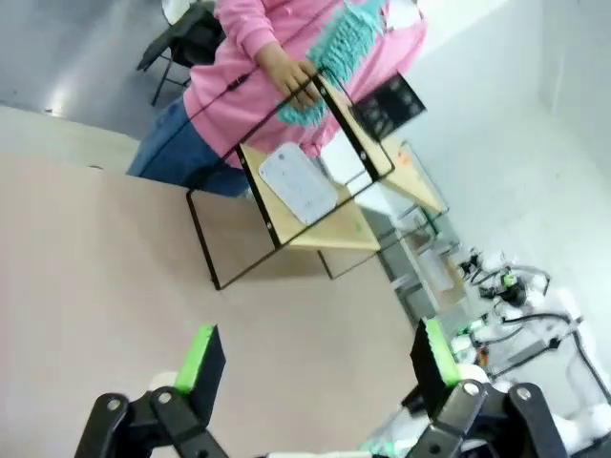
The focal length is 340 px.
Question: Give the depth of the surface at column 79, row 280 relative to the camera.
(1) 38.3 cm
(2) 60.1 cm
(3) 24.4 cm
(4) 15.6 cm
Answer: 1

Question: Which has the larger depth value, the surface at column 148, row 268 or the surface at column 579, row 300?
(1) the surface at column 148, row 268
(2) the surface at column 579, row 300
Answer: 2

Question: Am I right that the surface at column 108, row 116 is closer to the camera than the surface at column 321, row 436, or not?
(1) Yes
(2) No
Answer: 2

